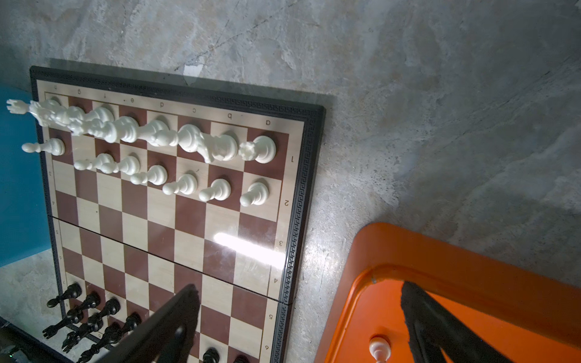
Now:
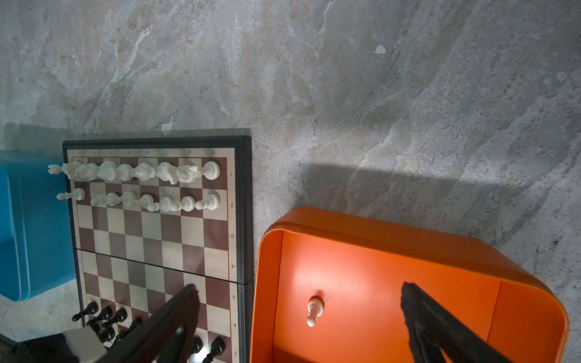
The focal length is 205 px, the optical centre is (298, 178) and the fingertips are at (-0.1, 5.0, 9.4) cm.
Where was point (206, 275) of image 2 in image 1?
[235, 283]
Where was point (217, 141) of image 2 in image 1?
[277, 107]
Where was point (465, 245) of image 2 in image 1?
out of view
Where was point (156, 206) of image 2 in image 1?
[175, 187]
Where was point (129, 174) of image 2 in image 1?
[137, 135]
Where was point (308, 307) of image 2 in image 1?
[370, 348]
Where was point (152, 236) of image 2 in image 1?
[161, 221]
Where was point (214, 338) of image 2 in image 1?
[236, 355]
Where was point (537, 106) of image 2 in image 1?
out of view
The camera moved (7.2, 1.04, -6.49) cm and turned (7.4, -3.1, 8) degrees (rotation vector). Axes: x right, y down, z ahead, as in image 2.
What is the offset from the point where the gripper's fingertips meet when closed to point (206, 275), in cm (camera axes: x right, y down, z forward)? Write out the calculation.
Same point in image 1: (235, 283)
Lens distortion: small
Corrected for the turn = (235, 283) rotated by (-7.4, 3.1, -8) degrees = (260, 325)
Shift in x = 260 - 206 = 54 px
Pixels from centre = 260 - 298 = -38 px
Depth = (focal length * move right - pixels from centre * move ahead) / shift = (205 * 7.2 - (-38) * (-6.49)) / 54 = (1476 - 246.62) / 54 = 1229.38 / 54 = 22.8 cm
Right of the camera ≈ -10.3 cm
Down from the camera ≈ 10.1 cm
From the fingertips = (right, down, depth) - fingertips = (-10.3, 10.1, 22.8) - (-0.1, 5.0, 9.4) = (-10.2, 5.1, 13.4) cm
Between the fingers? no
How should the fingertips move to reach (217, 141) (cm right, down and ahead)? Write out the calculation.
Same point in image 1: (277, 107)
Lens distortion: small
Corrected for the turn = (277, 107) rotated by (-7.4, 3.1, -8) degrees = (281, 138)
Shift in x = 281 - 217 = 64 px
Pixels from centre = 281 - 298 = -17 px
Depth = (focal length * move right - pixels from centre * move ahead) / shift = (205 * 7.2 - (-17) * (-6.49)) / 64 = (1476 - 110.33) / 64 = 1365.67 / 64 = 21.3 cm
Right of the camera ≈ -8.4 cm
Down from the camera ≈ -3.7 cm
From the fingertips = (right, down, depth) - fingertips = (-8.4, -3.7, 21.3) - (-0.1, 5.0, 9.4) = (-8.3, -8.7, 11.9) cm
Between the fingers? no
